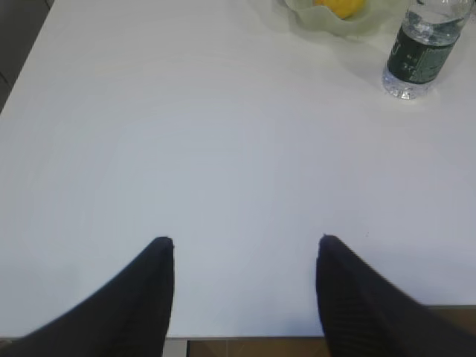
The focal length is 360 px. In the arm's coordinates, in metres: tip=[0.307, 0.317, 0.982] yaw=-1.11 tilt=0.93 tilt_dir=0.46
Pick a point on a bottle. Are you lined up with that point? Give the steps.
Bottle: pixel (433, 22)
Going straight down, the gripper lands at: (240, 343)
Gap right in the image: about 0.181 m
Gap up in the image: about 0.268 m
Image right, in the arm's axes = (cos(yaw), sin(yaw)) = (cos(-1.11), sin(-1.11)) = (0.445, -0.896)
Image up, in the arm's axes = (-sin(yaw), cos(yaw)) = (0.896, 0.445)
Move = gap right * image right + gap up * image up = 0.181 * (0.445, -0.896) + 0.268 * (0.896, 0.445) = (0.321, -0.043) m
Goal = tip + move = (0.307, 0.317) + (0.321, -0.043) = (0.628, 0.274) m
Length of the move = sqrt(0.321^2 + (-0.043)^2) = 0.324 m
Lined up (within 0.02 m)? 0.324 >= 0.02, so no
